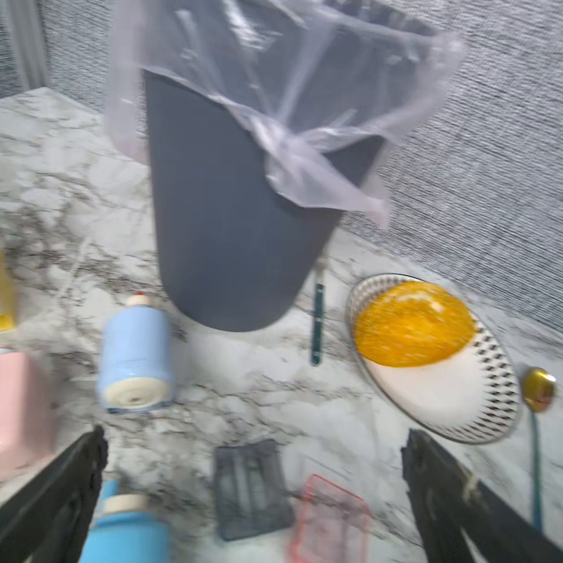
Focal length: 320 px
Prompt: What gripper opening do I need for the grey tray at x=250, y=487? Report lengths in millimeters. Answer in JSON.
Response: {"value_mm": 65}

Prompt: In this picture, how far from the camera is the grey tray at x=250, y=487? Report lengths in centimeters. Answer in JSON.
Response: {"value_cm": 27.4}

